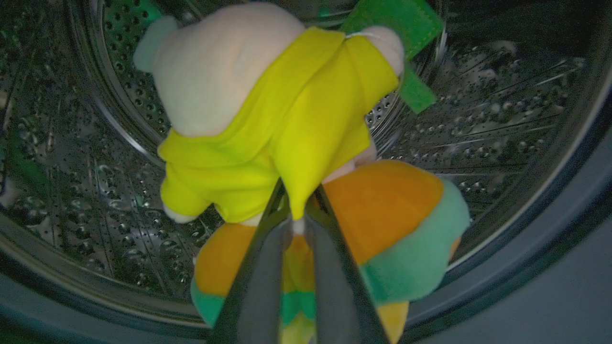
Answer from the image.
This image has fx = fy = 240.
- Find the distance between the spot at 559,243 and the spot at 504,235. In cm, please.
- 3 centimetres
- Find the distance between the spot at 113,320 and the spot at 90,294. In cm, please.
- 2 centimetres
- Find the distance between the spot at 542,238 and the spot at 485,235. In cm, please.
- 3 centimetres
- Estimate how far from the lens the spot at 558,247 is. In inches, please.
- 5 inches
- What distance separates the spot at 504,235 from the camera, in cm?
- 15 centimetres
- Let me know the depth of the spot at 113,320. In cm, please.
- 14 centimetres
